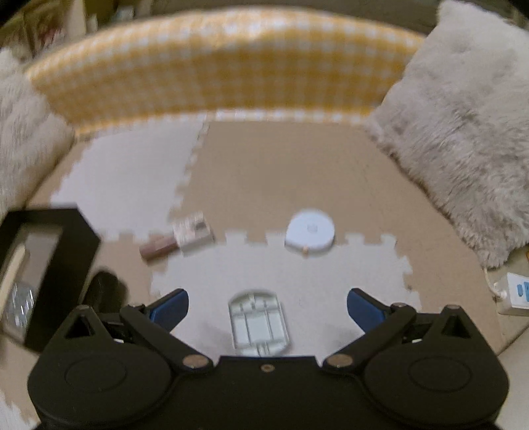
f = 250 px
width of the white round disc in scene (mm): 52
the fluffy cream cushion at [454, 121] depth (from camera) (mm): 243
